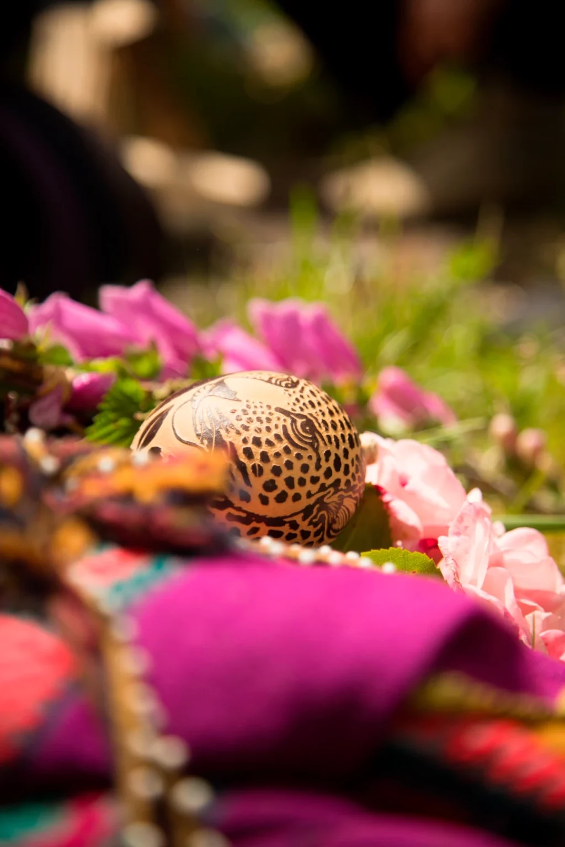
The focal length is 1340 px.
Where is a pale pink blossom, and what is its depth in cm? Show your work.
Location: (475, 564)
Opposite edges: (457, 515), (523, 638)
Size in pixels = sqrt((523 - 457)^2 + (638 - 515)^2) = 140 px
Actual size: about 4.4 cm
Distance from the camera = focal length * actual size / size in pixels = 1340 * 4.4 / 140 = 42.1 cm
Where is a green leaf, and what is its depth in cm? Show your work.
Location: (404, 561)
Opposite edges: (362, 553), (441, 572)
Size in pixels = sqrt((441 - 362)^2 + (572 - 553)^2) = 81 px
Actual size: about 2.5 cm
Distance from the camera = focal length * actual size / size in pixels = 1340 * 2.5 / 81 = 41.4 cm
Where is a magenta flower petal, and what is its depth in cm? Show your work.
Location: (305, 339)
Opposite edges: (250, 303), (358, 376)
Size in pixels = sqrt((358 - 250)^2 + (376 - 303)^2) = 130 px
Actual size: about 5.8 cm
Distance from the camera = focal length * actual size / size in pixels = 1340 * 5.8 / 130 = 59.8 cm
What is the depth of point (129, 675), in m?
0.316
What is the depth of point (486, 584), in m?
0.429
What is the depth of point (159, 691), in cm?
31.6
